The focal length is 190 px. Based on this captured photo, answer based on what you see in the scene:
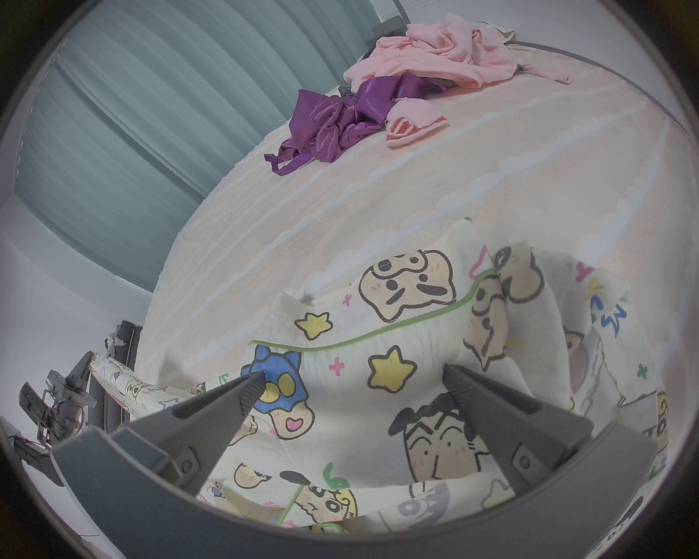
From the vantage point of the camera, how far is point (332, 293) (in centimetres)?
12.4

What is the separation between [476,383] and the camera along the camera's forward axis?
0.184 feet

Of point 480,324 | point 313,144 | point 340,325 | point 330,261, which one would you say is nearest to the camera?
point 480,324

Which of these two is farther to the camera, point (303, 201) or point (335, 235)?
point (303, 201)

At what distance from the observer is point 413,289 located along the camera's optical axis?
9.1cm

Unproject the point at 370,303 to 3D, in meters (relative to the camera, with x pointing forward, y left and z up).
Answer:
(0.101, -0.012, -0.013)

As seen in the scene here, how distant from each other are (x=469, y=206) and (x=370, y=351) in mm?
108

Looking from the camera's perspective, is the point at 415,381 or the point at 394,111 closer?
the point at 415,381

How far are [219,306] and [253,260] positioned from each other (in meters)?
0.071

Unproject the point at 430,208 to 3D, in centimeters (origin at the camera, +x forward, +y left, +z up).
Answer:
(11.9, -5.6, 4.9)

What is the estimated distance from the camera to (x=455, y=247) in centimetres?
8.6

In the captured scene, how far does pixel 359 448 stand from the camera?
71 millimetres

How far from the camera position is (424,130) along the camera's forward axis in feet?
0.496

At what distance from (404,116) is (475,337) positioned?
209 mm

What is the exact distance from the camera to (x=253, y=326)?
0.150 metres

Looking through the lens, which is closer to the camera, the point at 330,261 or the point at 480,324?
the point at 480,324

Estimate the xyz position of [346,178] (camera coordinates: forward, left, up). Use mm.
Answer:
(185, 3, 107)

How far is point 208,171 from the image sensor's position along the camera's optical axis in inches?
40.89

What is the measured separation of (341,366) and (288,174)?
0.303 metres

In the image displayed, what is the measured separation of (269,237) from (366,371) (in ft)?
0.600

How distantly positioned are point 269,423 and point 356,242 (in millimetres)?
133

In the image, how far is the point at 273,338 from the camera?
10.1cm

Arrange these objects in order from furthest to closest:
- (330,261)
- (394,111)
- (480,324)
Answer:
(394,111) > (330,261) > (480,324)
